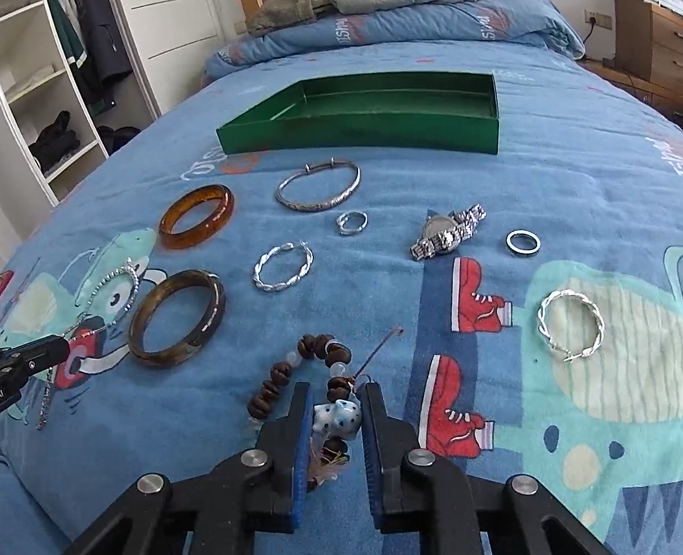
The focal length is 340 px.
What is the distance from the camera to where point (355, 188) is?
10.06 inches

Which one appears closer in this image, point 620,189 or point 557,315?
point 557,315

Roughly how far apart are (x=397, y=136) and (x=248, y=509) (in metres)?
0.298

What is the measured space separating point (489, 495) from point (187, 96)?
75.21 inches

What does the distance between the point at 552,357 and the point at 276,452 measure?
0.130m

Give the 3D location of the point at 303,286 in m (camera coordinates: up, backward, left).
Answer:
(-0.005, -0.195, 0.022)

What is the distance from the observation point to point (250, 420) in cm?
14.4

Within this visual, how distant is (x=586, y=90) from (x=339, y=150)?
55.5cm

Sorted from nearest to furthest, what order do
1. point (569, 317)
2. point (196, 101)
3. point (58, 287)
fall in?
point (569, 317)
point (58, 287)
point (196, 101)

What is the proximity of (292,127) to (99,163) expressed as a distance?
1.360 meters

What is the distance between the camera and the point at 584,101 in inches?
15.52

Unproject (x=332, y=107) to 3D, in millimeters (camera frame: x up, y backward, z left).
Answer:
(237, -432, 11)

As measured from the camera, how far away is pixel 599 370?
0.123 metres

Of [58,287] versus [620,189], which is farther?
[58,287]

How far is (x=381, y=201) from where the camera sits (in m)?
0.236

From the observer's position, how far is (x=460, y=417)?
4.98 inches

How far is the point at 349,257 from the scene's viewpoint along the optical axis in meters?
0.202

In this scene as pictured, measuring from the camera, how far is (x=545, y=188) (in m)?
0.220

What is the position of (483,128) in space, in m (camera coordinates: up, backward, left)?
(0.128, -0.252, -0.119)

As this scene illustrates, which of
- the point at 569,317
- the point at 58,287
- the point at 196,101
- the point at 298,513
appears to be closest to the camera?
the point at 298,513

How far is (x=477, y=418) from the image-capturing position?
0.125 m

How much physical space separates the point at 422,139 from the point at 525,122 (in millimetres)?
154

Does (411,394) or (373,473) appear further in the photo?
(411,394)
